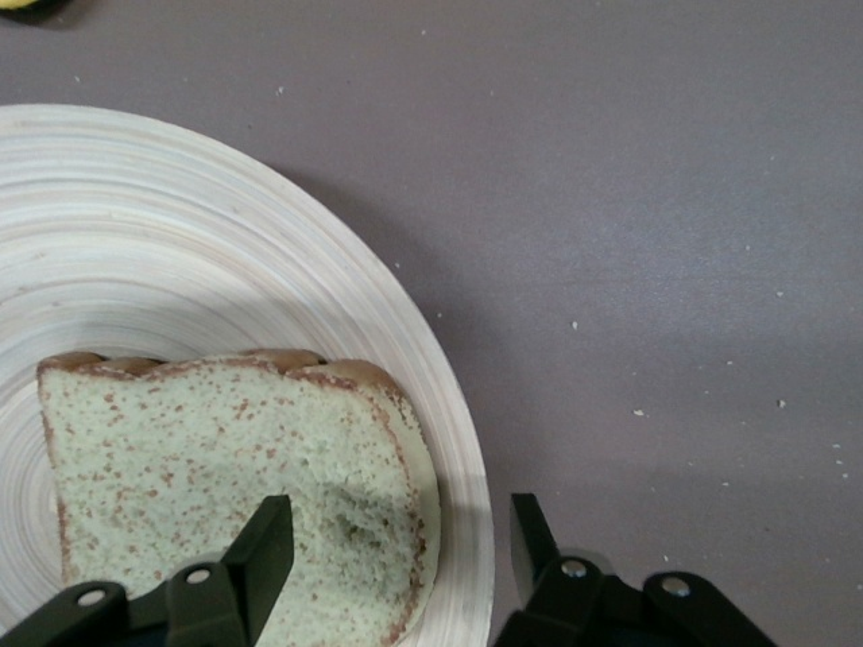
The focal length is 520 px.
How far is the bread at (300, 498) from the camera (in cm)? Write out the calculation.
True span ≈ 13.6 cm
Edges: (57, 498), (438, 498)
Span in the image = 438 − 57 = 381 px
Distance from the camera = focal length × true span / span in the image = 520 × 13.6 / 381 = 18.6 cm
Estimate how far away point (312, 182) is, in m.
0.212
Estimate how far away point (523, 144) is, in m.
0.206
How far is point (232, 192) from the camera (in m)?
0.177
